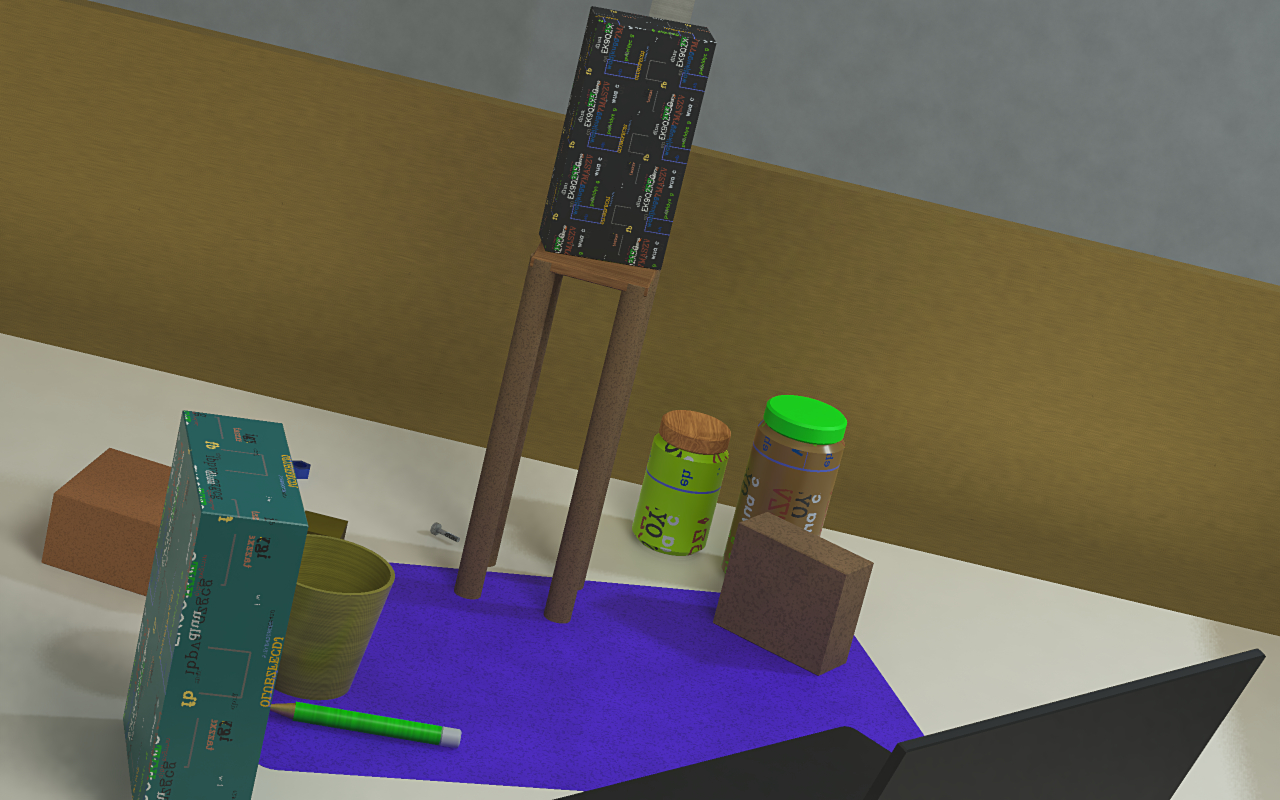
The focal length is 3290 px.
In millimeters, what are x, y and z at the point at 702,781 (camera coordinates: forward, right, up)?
(2207, 42, -256)

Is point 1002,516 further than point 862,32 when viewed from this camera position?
No

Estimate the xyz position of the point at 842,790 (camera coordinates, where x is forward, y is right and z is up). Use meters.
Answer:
(2.243, 0.138, -0.266)

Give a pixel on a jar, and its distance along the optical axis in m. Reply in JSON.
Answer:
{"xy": [791, 465], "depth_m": 2.504}

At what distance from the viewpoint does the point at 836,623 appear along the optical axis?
7.952 ft

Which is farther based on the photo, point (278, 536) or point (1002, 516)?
point (1002, 516)

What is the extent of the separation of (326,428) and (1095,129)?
96.89 inches

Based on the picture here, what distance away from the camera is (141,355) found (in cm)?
278.8

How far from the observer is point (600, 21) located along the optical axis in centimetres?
228.7

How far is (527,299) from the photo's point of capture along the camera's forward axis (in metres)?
2.340

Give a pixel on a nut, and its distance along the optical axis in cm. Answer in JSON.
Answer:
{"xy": [301, 469], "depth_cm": 255.2}

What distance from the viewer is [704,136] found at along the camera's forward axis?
512.8 cm

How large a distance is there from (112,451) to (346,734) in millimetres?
331

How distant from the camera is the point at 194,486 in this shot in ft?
6.423

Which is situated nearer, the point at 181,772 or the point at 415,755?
the point at 181,772

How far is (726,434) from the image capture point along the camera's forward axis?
2562mm

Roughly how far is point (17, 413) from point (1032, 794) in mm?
935

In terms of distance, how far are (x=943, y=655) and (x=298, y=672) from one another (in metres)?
0.562

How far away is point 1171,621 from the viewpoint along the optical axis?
2.692 m
